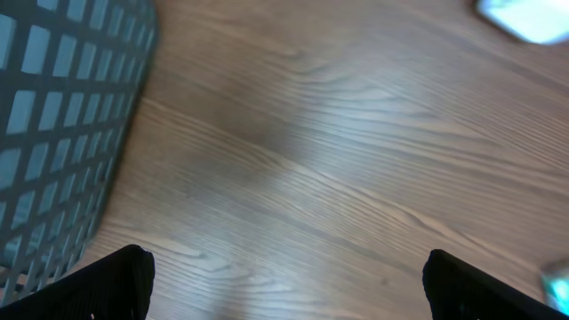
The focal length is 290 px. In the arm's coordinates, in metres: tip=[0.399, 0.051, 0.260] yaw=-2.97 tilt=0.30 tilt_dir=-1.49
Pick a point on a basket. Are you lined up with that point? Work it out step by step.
Basket: at (53, 116)
Where the gripper would land: (279, 155)
Offset right in the picture: about -0.151 m
Offset up in the picture: about 0.047 m
Picture right, in the arm's axes = (cos(yaw), sin(yaw)) = (cos(-2.97), sin(-2.97)) = (-0.985, -0.171)
Picture up, in the arm's axes = (-sin(yaw), cos(yaw)) = (0.171, -0.985)
Move = offset right * picture right + offset up * picture up = -0.151 * (-0.985, -0.171) + 0.047 * (0.171, -0.985) = (0.157, -0.020) m
Goal = tip + move = (0.399, 0.051) + (0.157, -0.020) = (0.556, 0.031) m
Distance to move = sqrt(0.157^2 + (-0.020)^2) = 0.158 m
Lined up (within 0.02 m)? 0.158 >= 0.02, so no
